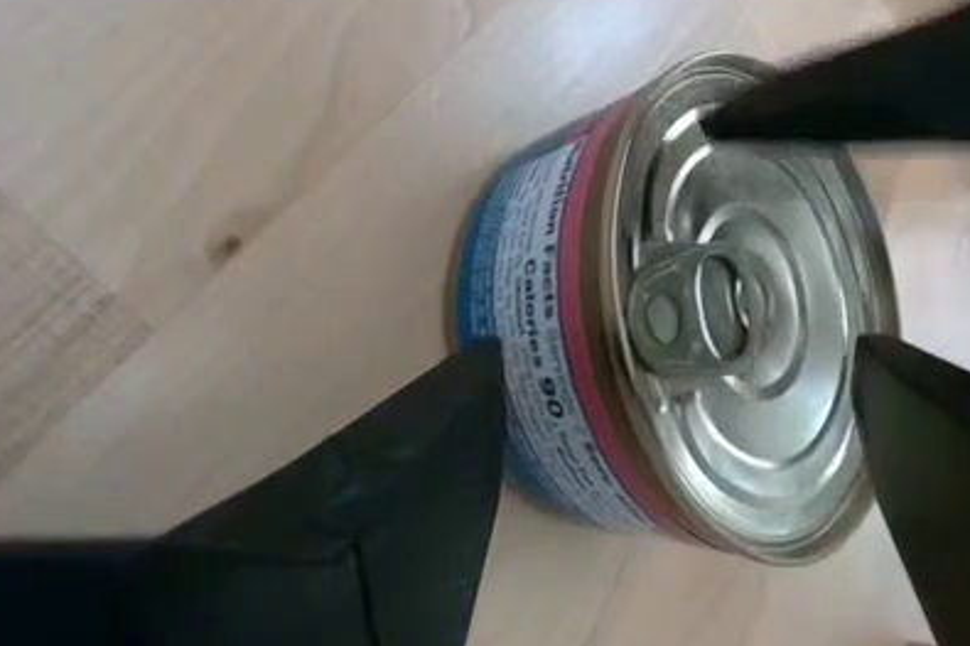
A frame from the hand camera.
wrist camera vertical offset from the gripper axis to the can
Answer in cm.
Up 1.0 cm
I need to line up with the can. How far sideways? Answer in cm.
Right 0.2 cm
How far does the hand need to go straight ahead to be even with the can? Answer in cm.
1.7 cm
